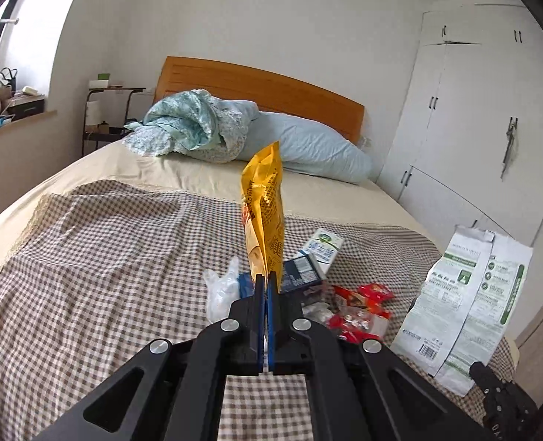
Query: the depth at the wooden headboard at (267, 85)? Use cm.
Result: 155.1 centimetres.
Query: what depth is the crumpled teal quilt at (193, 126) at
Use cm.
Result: 89.9 centimetres.
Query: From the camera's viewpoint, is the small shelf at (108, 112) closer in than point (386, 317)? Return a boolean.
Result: False
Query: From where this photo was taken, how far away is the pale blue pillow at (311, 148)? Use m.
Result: 1.178 metres.
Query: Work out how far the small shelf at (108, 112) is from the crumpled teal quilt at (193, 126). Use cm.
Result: 98.4 centimetres.
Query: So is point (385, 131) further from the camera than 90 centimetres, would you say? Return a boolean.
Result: True
